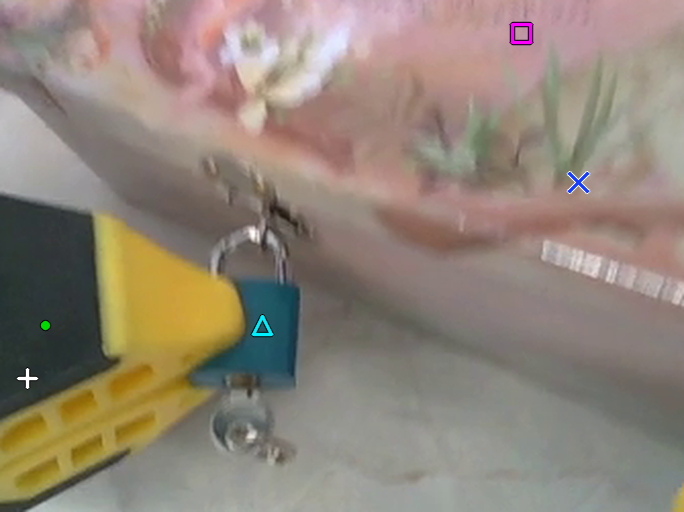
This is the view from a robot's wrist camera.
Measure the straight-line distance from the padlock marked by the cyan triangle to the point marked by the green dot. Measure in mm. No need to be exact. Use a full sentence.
The straight-line distance between the padlock marked by the cyan triangle and the point marked by the green dot is 51mm.
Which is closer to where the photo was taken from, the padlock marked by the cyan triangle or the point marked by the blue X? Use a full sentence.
Between the padlock marked by the cyan triangle and the point marked by the blue X, the one that comes first in depth is the point marked by the blue X.
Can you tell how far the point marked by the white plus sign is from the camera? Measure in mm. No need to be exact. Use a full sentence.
The range from the camera to the point marked by the white plus sign is 146mm.
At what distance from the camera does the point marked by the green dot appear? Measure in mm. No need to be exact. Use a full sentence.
The point marked by the green dot lies at roughly 152mm from the camera.
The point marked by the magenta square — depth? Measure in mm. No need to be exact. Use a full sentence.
Measured from the camera, the point marked by the magenta square is 165mm away.
